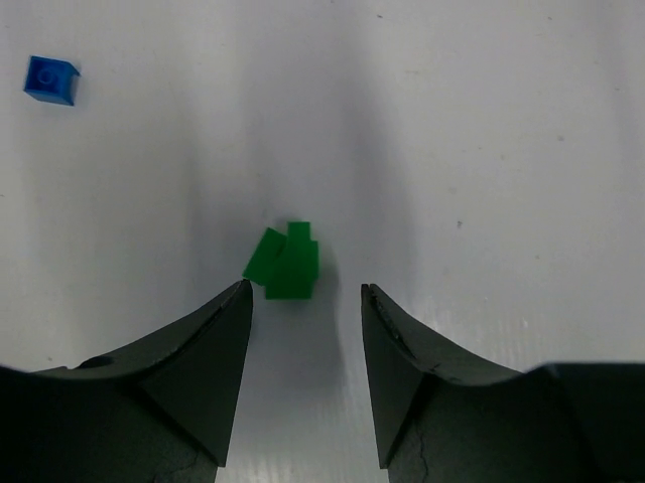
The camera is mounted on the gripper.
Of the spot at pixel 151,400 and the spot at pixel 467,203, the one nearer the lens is the spot at pixel 151,400.
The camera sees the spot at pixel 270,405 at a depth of 0.171 meters.
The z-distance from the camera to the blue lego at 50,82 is 0.163 meters.
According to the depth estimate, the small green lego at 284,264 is 0.164 meters from the camera.
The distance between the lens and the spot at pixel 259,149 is 0.177 meters.
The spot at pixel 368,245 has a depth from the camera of 0.179 meters.
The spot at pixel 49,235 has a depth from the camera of 0.167 meters.
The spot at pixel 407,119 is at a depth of 0.184 meters.
